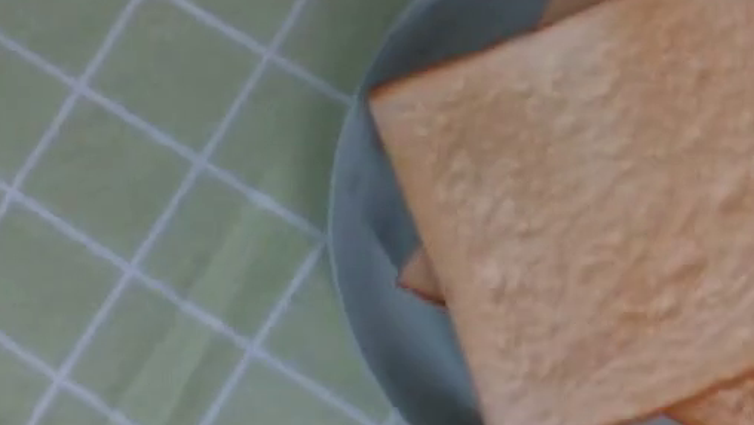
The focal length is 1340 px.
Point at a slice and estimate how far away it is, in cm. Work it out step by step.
Position in the image: (664, 260)
Endpoints: (553, 23), (712, 392)
Apparent span = √((712 − 553)² + (392 − 23)²) = 402 px
Physical span ≈ 10.8 cm
Depth = focal length × physical span / apparent span = 1340 × 10.8 / 402 = 36.0 cm
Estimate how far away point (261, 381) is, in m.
0.405
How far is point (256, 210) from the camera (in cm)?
41.4
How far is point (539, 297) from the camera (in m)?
0.356
